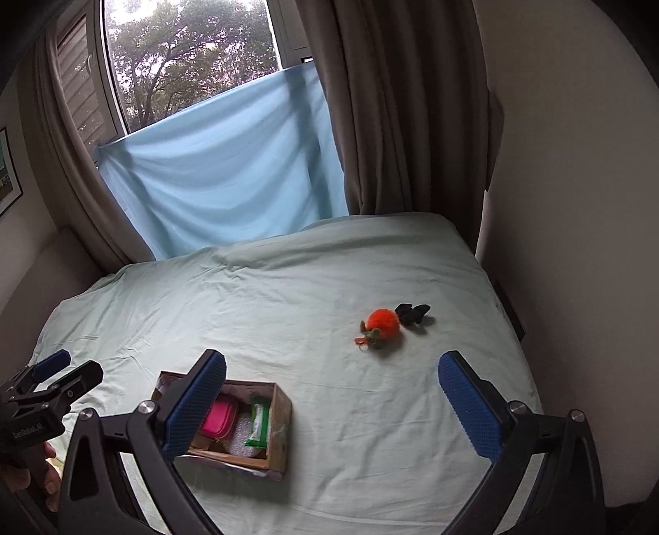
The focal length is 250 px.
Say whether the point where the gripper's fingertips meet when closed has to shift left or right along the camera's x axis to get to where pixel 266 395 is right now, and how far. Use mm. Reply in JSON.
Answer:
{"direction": "left", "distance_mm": 119}

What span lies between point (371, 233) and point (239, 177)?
1.996 ft

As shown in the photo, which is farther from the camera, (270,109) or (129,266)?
(129,266)

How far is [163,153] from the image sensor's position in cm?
83.7

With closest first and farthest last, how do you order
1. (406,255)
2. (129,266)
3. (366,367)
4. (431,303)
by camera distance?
1. (366,367)
2. (431,303)
3. (406,255)
4. (129,266)

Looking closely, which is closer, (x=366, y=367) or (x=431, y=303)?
(x=366, y=367)

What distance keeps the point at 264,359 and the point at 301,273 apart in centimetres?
27.7

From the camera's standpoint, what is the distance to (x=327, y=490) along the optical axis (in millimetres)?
319

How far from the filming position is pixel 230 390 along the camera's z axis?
0.440 m

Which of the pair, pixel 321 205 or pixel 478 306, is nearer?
pixel 478 306

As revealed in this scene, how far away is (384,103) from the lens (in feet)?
2.029

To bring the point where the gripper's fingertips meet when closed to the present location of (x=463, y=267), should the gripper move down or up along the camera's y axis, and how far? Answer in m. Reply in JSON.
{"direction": "up", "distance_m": 0.067}

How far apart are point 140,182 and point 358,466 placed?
137.7 cm

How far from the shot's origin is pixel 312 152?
0.893m

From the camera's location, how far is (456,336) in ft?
1.588

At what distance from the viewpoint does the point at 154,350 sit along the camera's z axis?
593mm

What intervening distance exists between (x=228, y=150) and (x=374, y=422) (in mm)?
1029

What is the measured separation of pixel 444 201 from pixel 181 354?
102.0 cm

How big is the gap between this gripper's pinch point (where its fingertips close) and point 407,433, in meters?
0.366

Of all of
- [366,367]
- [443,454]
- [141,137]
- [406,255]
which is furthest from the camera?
[141,137]

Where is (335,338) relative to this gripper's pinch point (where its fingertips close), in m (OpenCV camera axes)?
(0.013, 0.094, 0.423)

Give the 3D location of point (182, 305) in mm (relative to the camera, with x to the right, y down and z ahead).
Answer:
(-475, 85, 716)

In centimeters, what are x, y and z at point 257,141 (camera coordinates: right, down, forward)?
(-28.1, -53.6, 85.2)

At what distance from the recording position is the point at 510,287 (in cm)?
69.3

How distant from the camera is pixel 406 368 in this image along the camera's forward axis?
0.464 meters

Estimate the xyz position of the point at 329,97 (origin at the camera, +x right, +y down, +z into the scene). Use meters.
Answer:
(0.001, -0.552, 0.622)

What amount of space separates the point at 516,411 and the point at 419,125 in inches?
33.97
